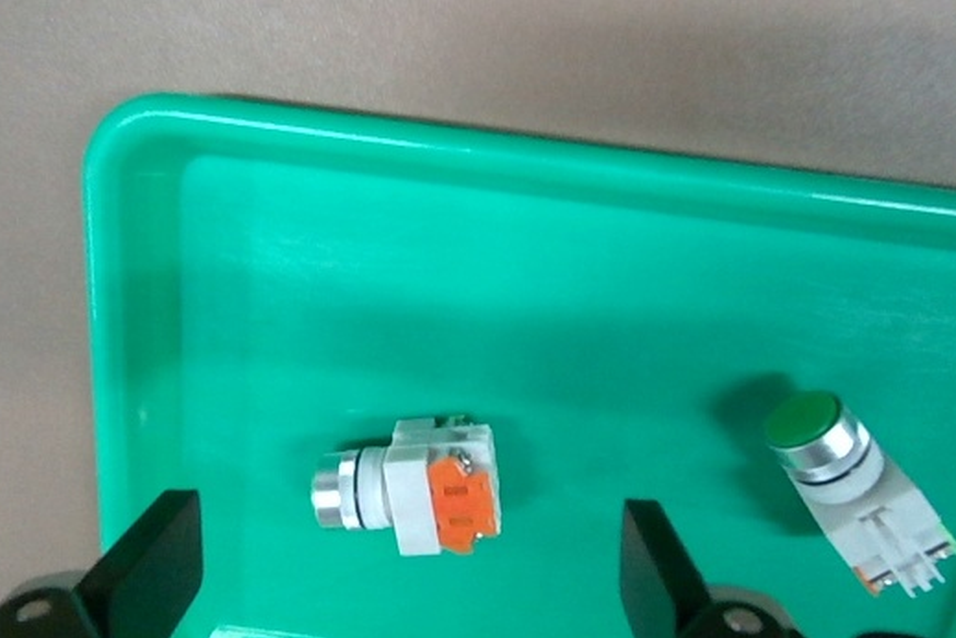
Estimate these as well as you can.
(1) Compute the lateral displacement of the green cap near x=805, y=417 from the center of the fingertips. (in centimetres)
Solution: right by 11.9 centimetres
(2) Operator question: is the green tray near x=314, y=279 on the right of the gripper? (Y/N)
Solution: N
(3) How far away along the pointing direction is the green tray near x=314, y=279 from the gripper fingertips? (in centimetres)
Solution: 8.5 centimetres
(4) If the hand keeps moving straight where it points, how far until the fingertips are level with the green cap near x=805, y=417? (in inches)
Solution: 2.3 inches
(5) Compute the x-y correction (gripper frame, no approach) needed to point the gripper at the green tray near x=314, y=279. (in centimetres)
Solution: left by 3.9 centimetres, up by 5.2 centimetres
